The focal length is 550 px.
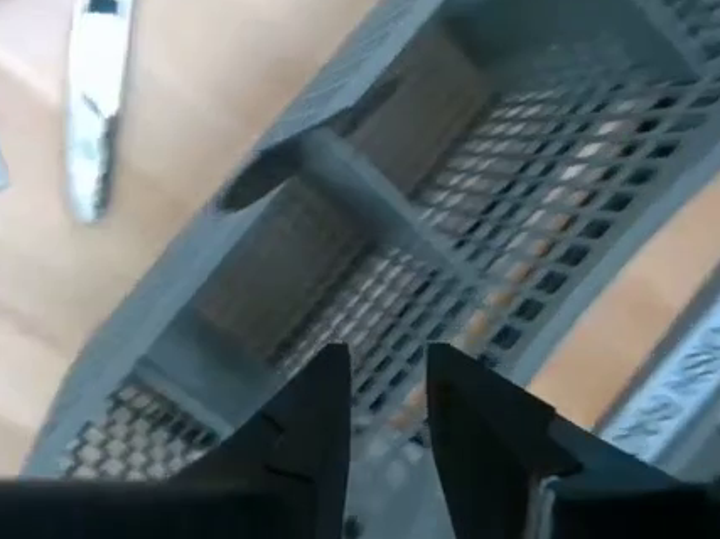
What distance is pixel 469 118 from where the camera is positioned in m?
0.302

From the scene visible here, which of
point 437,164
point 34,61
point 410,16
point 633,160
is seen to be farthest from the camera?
point 437,164

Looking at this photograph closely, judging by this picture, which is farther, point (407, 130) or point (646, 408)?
point (407, 130)

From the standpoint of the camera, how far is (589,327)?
0.372m

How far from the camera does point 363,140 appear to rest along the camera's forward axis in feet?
0.942

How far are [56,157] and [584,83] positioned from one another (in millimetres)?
239

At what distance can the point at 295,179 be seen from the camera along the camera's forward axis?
0.920 ft

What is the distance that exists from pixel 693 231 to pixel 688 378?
0.303 metres

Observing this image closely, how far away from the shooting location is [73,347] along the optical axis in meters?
0.268

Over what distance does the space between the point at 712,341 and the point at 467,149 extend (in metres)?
0.189

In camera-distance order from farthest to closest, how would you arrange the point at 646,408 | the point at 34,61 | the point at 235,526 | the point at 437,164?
the point at 437,164 > the point at 34,61 > the point at 646,408 > the point at 235,526

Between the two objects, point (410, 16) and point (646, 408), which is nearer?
point (646, 408)

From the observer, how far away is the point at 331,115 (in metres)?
0.157

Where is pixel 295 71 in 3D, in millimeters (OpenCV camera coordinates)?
(-33, -100, 278)

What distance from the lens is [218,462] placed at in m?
0.061

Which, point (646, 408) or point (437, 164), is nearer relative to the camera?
point (646, 408)

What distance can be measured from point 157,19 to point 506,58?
0.166 meters

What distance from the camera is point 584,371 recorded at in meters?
0.379

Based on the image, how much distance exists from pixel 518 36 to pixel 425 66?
0.179ft

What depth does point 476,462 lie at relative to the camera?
8.3cm

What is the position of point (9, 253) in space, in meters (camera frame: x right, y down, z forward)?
(-0.164, -0.007, 0.250)

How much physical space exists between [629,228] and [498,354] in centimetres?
5.5

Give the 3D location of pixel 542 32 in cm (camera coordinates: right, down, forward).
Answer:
(7.7, -10.0, 23.6)
